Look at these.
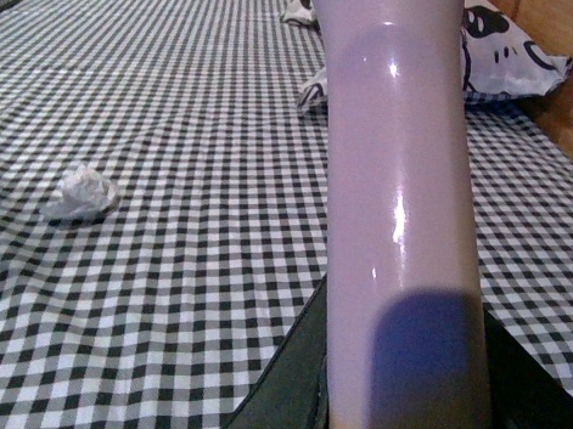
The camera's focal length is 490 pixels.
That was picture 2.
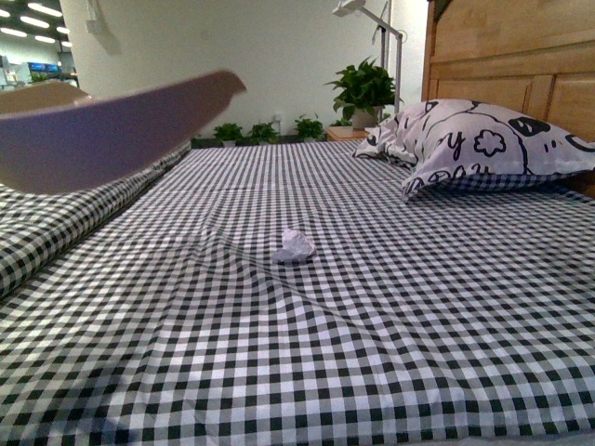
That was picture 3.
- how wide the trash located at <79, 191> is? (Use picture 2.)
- roughly 5.0 cm
